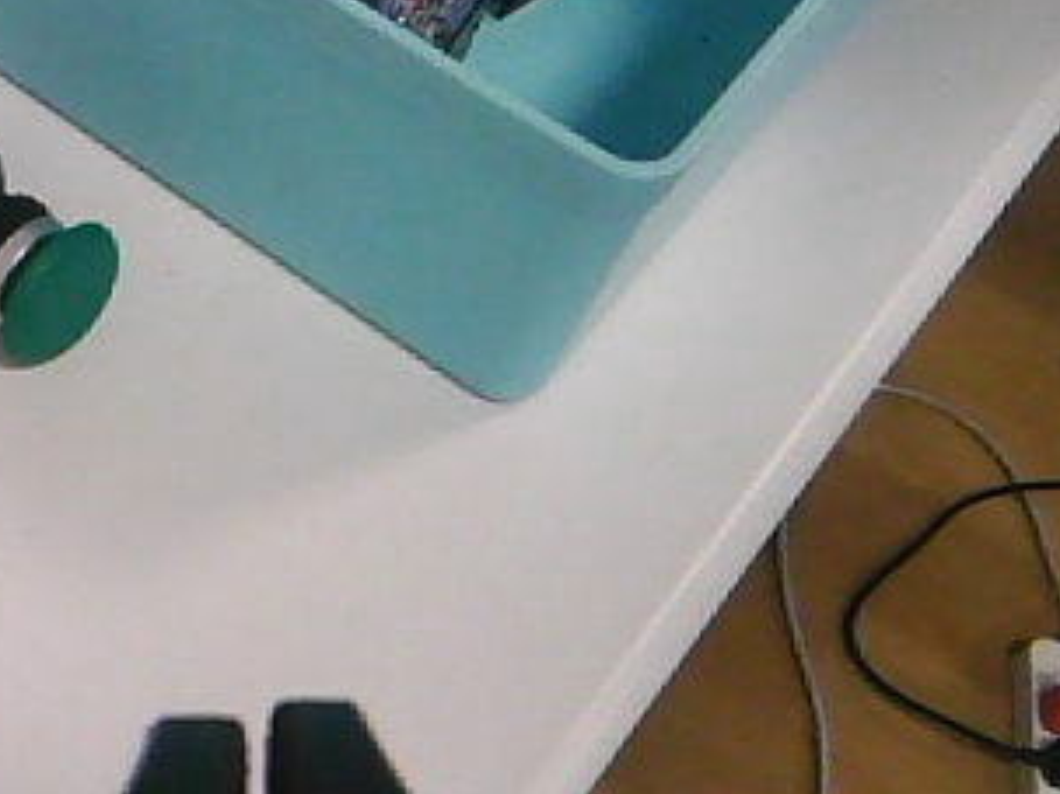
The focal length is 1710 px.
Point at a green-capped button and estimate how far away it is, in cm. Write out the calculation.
Pixel: (54, 295)
Opposite edges: (11, 351), (107, 231)
Size in pixels = sqrt((107 - 11)^2 + (351 - 231)^2) = 154 px
True size ≈ 3.6 cm
Depth = focal length * true size / size in pixels = 1710 * 3.6 / 154 = 40.0 cm
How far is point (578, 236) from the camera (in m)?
0.36
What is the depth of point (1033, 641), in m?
1.31
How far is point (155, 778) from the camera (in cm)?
10.3
